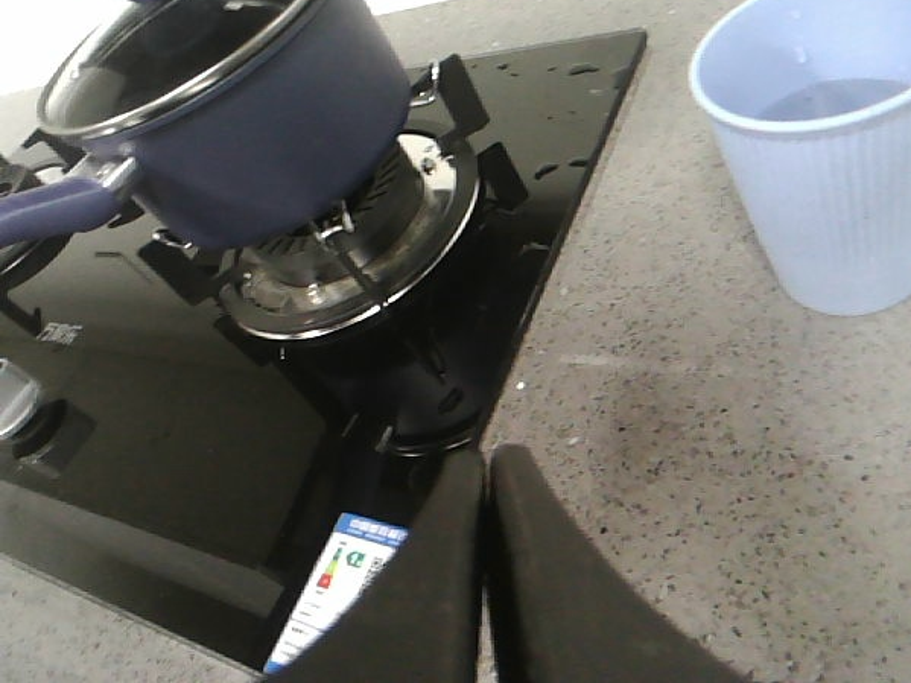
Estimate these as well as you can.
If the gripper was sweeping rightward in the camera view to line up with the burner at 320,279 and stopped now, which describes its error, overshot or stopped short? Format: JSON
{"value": "overshot"}
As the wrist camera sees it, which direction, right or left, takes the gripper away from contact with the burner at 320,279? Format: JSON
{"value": "right"}
